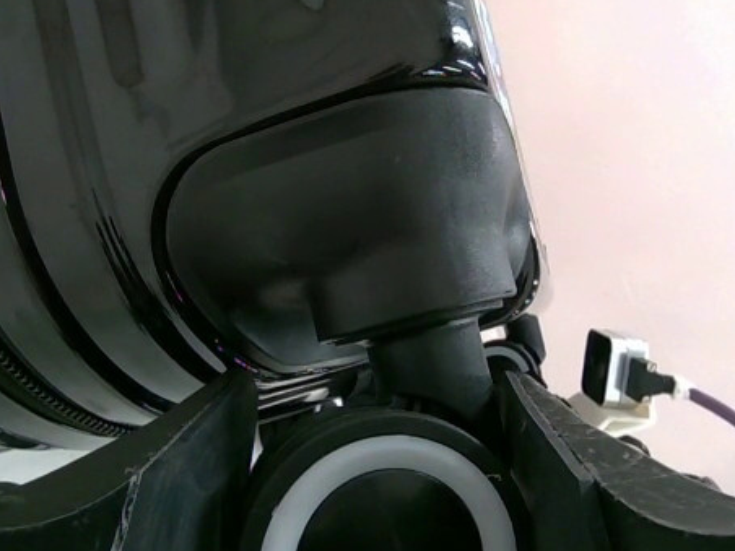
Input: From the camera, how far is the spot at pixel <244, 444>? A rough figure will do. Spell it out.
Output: Thirteen centimetres
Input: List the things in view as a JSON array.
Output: ["black suitcase", "suitcase wheels", "gripper jaws", "white power adapter", "purple cable", "pink wall"]
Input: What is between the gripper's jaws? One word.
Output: Wheel
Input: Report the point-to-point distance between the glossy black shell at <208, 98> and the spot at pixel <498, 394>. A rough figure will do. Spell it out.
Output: Eight centimetres
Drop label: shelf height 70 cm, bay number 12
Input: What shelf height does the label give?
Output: 70 cm
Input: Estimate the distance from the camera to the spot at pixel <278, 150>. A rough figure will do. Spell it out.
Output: Twelve centimetres
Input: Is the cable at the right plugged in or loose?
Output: The cable is plugged into the small white block.
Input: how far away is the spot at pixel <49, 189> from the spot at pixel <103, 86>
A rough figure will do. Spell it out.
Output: Three centimetres
